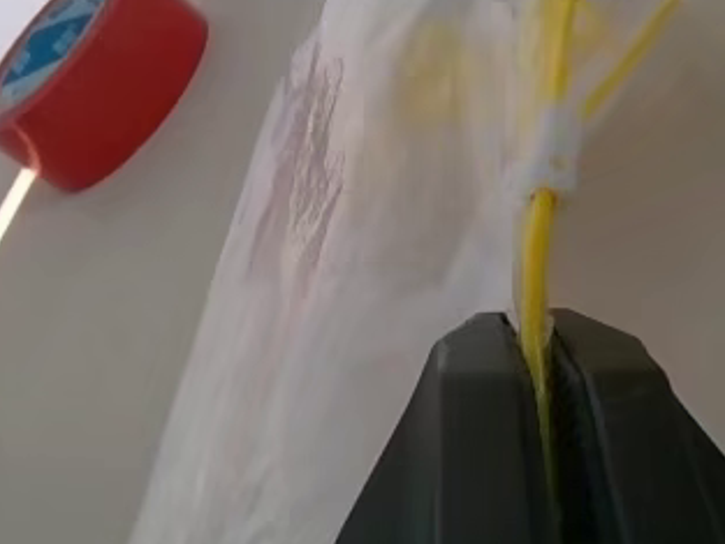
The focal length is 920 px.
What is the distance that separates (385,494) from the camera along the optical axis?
0.07 m

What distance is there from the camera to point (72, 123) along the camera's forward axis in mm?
389

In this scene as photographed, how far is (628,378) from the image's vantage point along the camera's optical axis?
75 millimetres

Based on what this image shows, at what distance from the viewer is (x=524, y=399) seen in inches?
2.96

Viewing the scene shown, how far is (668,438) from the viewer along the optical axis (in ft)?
0.23

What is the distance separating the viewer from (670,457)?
0.07m

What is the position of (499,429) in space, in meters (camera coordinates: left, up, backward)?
(-0.011, -0.012, -0.071)

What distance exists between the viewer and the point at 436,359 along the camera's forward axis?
0.08 m

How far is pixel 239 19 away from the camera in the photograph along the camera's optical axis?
39.9cm

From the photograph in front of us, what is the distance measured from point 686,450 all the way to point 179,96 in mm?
356

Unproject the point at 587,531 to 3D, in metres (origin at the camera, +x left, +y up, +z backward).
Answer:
(-0.017, -0.020, -0.067)

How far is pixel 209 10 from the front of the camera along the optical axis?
43.1 centimetres

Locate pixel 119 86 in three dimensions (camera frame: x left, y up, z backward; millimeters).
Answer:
(101, 77, -389)
